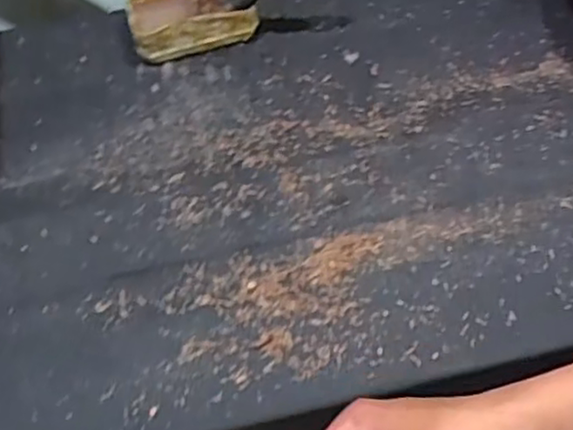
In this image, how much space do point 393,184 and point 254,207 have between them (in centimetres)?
12.5

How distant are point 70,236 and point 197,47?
0.23m

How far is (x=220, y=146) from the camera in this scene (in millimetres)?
676

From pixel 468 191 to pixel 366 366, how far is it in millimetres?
188

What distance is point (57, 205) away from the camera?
0.63 metres

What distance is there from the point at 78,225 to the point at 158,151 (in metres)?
0.11

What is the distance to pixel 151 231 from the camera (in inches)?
23.42

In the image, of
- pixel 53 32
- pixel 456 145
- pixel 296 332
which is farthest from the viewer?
pixel 53 32

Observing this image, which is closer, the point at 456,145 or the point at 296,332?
the point at 296,332

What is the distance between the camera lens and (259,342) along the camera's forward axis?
54.5 cm

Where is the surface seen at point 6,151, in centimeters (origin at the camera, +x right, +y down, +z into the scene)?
(-27.4, -6.3, 67.4)

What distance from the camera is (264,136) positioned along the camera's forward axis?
0.68 meters

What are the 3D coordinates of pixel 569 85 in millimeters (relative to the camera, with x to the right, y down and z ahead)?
(291, -133, 705)

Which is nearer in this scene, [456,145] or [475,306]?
[475,306]

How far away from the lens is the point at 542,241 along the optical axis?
23.13 inches

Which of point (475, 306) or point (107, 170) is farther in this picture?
point (107, 170)

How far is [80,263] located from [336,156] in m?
0.25

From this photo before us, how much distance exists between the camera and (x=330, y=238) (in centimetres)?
59.5

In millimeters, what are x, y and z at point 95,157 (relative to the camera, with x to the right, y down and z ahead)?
(-187, -56, 675)

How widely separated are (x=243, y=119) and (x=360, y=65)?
13.5cm

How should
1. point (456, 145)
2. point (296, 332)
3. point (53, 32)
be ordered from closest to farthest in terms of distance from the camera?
point (296, 332), point (456, 145), point (53, 32)

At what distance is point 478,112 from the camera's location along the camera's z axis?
674 mm

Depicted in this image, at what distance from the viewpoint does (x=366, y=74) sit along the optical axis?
710mm
